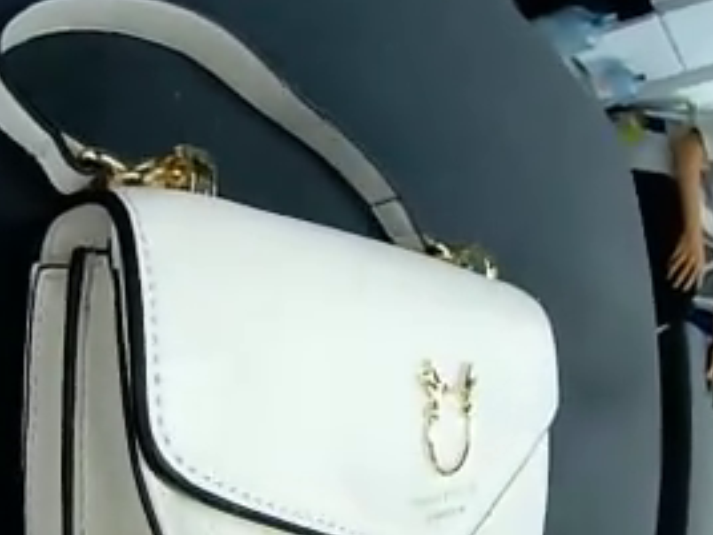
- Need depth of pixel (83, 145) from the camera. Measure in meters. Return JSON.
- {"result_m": 0.149}
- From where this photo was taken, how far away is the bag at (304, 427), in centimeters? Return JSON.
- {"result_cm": 10.9}
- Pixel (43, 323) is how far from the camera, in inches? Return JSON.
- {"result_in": 4.6}
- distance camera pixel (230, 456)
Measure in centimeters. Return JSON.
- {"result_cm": 9.4}
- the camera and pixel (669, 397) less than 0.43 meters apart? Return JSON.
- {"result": false}
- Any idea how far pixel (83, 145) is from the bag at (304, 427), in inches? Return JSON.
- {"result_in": 4.1}
